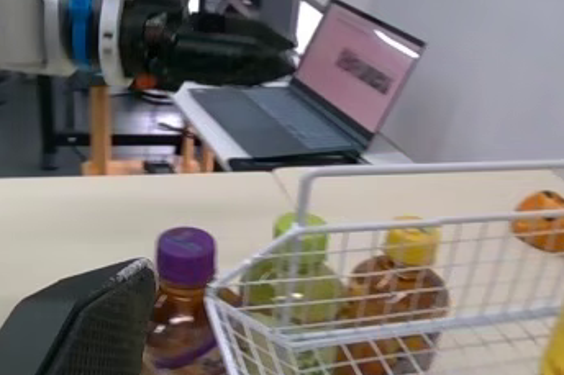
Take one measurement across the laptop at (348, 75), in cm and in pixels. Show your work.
Real size: about 36.6 cm
Edge pixels: (242, 146), (408, 35)
Size in the image = sqrt((408 - 242)^2 + (146 - 35)^2) = 200 px
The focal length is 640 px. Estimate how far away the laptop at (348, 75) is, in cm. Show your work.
Distance from the camera = focal length * real size / size in the image = 640 * 36.6 / 200 = 117.1 cm
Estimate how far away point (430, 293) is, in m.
0.37
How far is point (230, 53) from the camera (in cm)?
37.6
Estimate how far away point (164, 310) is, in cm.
31.5
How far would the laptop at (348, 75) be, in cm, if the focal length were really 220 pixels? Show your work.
Distance from the camera = focal length * real size / size in the image = 220 * 36.6 / 200 = 40.3 cm
